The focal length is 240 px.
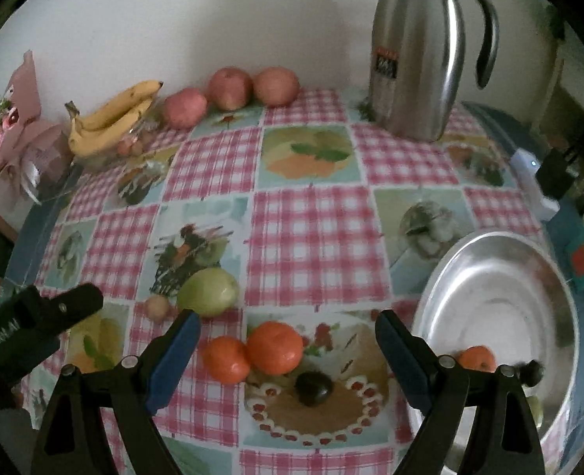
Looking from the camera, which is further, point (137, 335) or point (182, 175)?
point (182, 175)

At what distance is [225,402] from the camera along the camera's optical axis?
0.492 feet

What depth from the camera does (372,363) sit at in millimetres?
157

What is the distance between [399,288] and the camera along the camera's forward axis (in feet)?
0.602

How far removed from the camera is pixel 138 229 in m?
0.246

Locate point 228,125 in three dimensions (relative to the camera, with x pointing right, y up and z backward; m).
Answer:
(-0.095, 0.170, -0.326)

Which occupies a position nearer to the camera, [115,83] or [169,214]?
[169,214]

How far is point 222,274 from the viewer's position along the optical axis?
0.570 ft

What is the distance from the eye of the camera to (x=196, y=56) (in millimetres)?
302

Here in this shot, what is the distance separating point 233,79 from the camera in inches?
12.17

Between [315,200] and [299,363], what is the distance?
15.1 centimetres

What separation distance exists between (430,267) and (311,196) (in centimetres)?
13.4

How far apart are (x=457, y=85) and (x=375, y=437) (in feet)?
1.250

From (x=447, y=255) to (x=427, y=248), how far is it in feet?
0.128

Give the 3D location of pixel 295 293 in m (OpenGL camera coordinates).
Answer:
(0.003, -0.045, -0.192)

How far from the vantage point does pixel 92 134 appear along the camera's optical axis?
0.292 meters

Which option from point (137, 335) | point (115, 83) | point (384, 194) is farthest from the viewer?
point (115, 83)

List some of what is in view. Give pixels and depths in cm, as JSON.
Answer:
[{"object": "bench", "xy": [319, 228], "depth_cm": 22.0}, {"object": "dark plum", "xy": [313, 388], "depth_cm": 13.9}]
